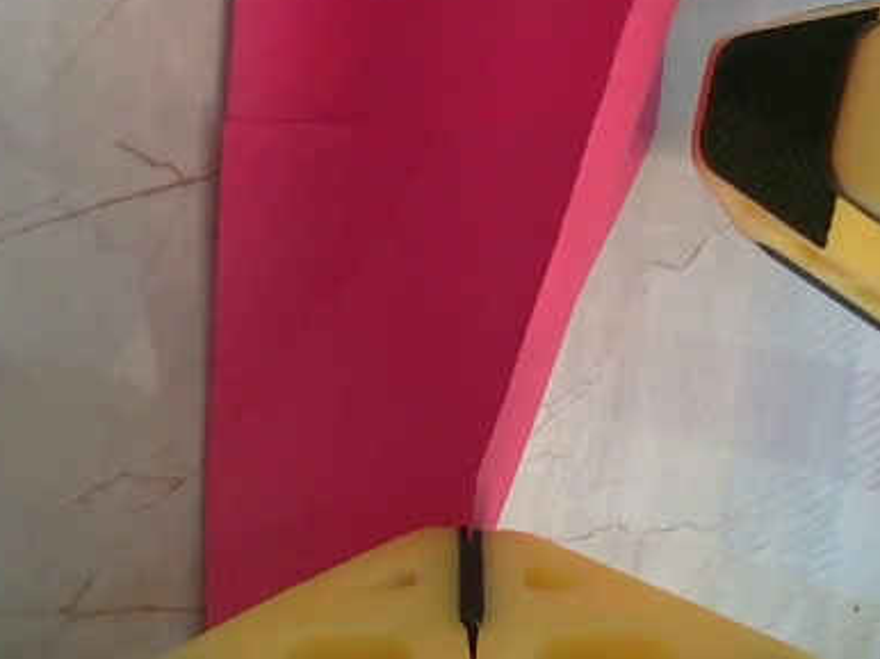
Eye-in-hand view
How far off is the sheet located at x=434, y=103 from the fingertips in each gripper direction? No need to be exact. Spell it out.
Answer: Left: zero centimetres / up: five centimetres / forward: two centimetres.
